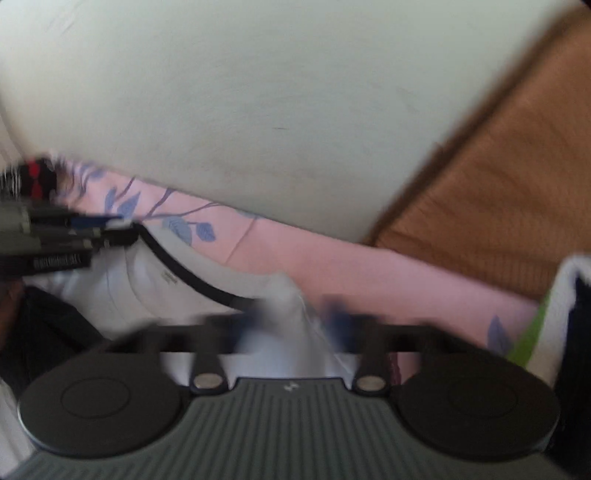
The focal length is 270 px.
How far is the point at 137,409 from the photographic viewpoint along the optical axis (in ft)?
0.139

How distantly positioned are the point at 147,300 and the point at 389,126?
0.620 ft

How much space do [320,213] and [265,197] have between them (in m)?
0.047

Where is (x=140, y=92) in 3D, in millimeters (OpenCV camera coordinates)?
(-129, -127, 190)

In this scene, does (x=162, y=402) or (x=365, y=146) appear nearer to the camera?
(x=162, y=402)

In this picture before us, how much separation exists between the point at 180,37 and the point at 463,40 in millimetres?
167

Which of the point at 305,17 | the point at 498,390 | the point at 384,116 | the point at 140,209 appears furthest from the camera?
the point at 140,209

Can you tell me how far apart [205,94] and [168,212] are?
4.15 inches

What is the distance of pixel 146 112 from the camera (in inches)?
8.16

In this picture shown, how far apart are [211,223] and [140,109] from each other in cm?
13.3

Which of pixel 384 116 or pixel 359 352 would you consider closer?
pixel 359 352

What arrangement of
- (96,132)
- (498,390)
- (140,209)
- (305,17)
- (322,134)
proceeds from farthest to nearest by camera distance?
(96,132)
(140,209)
(322,134)
(305,17)
(498,390)

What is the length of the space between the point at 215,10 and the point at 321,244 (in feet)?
0.537

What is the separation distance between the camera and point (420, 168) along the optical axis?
14.9 centimetres

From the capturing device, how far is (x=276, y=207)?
0.216 m

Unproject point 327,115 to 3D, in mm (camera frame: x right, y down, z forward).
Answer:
(23, -72, 150)

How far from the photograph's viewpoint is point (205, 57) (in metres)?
0.145

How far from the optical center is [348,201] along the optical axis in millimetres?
194

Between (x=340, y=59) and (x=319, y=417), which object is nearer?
(x=319, y=417)

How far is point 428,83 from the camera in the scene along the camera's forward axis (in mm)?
108

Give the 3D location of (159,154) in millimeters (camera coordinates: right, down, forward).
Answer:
(-130, -85, 247)

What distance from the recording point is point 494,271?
13.8 centimetres

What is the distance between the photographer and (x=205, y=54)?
0.143m
